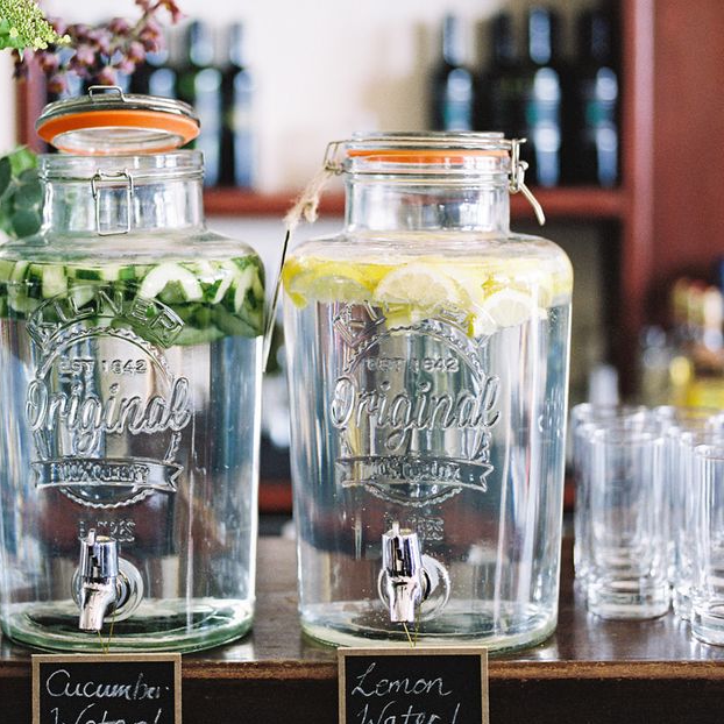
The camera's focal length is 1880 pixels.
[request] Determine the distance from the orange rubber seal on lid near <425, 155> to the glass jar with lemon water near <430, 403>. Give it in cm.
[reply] ~17.5 cm
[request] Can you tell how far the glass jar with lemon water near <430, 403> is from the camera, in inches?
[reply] ~50.6 in
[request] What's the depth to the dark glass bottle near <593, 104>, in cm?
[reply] ~346.2 cm
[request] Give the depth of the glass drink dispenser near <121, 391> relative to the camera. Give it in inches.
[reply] ~50.7 in
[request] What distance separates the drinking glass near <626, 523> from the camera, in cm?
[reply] ~143.5 cm
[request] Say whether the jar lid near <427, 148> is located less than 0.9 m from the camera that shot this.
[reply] no
